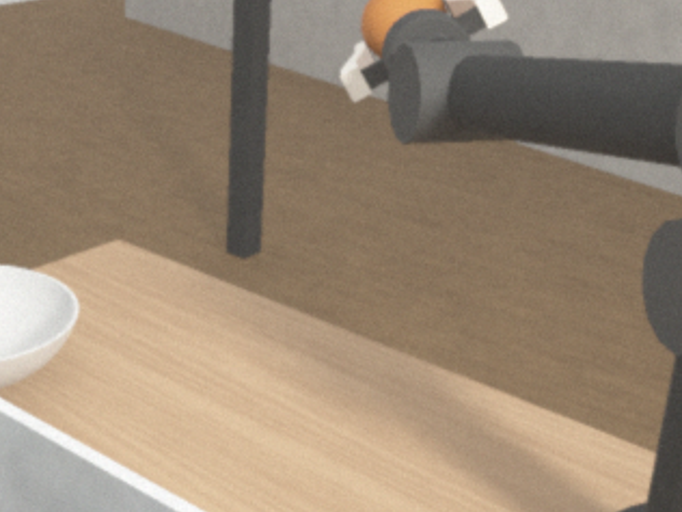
Comparing the spot at pixel (63, 305) and the spot at pixel (70, 489), the smaller distance from the camera belongs to the spot at pixel (70, 489).
In this image, the depth of the spot at pixel (488, 122) is roughly 752 mm.
Measured from the camera, the spot at pixel (5, 260) sits behind the spot at pixel (443, 20) by 1833 mm.
